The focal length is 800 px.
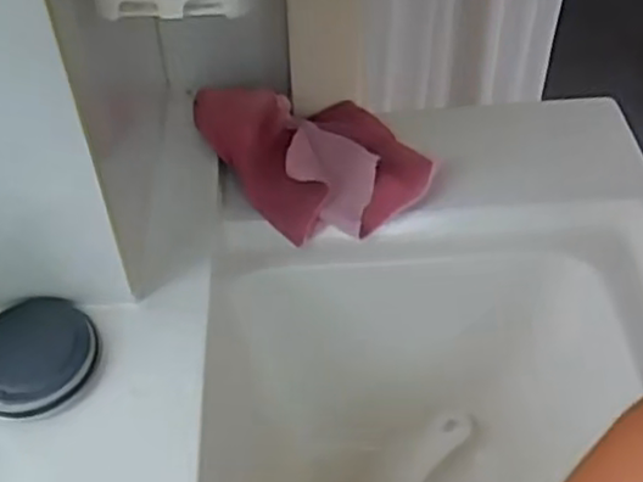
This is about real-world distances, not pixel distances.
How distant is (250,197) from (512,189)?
20.0 cm

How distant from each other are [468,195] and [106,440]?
0.323 m

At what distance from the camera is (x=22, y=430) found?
1.498ft

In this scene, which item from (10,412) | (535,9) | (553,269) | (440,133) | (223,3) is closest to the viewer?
(223,3)

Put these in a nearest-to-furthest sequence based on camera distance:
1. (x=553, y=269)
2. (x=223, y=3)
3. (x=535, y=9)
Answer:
(x=223, y=3)
(x=553, y=269)
(x=535, y=9)

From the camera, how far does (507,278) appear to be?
23.77 inches

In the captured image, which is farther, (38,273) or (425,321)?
(425,321)

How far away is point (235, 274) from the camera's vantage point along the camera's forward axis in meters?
0.598

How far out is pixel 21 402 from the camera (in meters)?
0.458

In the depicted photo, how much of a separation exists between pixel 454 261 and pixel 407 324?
6.1cm

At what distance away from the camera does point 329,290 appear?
0.611 m

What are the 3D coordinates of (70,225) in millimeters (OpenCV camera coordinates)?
(-159, -9, 493)

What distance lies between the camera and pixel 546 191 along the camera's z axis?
0.626 m

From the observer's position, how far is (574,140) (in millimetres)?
658

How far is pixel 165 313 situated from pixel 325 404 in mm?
178

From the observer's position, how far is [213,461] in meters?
0.631

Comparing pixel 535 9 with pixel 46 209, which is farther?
pixel 535 9

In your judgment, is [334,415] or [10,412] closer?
[10,412]

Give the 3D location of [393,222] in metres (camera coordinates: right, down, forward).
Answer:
(0.053, -0.015, 0.605)

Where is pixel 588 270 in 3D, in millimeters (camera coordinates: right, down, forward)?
(191, 20, 602)

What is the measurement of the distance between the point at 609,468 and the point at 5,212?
0.361 meters

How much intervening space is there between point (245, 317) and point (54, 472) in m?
0.207

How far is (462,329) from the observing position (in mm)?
619
